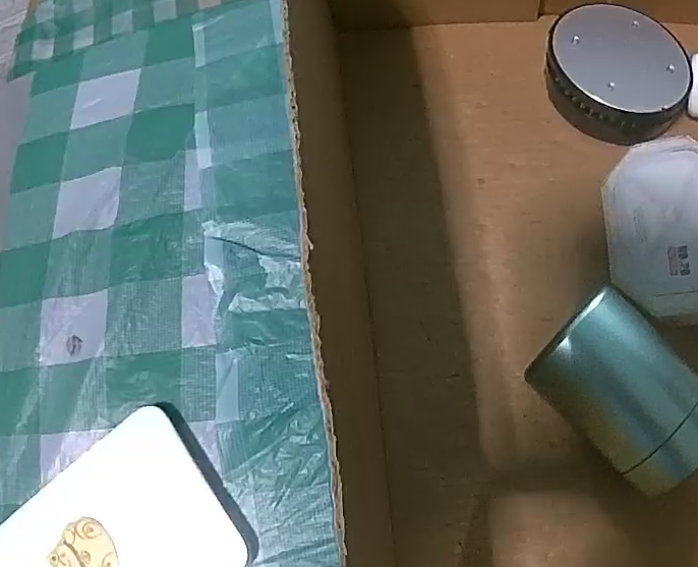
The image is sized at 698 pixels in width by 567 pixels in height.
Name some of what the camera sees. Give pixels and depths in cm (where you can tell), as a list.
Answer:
- octagonal case (674, 233): 19.6 cm
- cardboard box (364, 335)
- round puck (619, 70): 22.1 cm
- white phone (93, 562): 21.5 cm
- green cylinder (629, 389): 17.7 cm

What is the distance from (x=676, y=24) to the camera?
10.21 inches

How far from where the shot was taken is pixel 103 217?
0.266 m

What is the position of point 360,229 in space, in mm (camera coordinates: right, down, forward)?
(4, -21, 243)

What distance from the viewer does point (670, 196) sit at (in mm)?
201

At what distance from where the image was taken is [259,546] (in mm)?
212

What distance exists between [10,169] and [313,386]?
0.649 feet

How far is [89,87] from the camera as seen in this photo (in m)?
0.292

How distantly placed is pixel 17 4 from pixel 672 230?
978mm

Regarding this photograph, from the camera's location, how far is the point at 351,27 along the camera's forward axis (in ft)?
0.885

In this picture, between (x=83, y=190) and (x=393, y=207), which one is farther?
(x=83, y=190)

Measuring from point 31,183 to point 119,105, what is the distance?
57mm

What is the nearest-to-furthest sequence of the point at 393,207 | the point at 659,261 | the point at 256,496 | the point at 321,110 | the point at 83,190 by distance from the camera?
the point at 321,110 < the point at 659,261 < the point at 256,496 < the point at 393,207 < the point at 83,190

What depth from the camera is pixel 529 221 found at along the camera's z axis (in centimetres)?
23.6

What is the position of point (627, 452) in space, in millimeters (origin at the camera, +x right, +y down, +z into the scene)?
(89, 50, 179)

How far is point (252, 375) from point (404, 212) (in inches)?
3.37

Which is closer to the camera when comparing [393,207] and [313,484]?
[313,484]

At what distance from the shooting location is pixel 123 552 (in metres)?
0.215
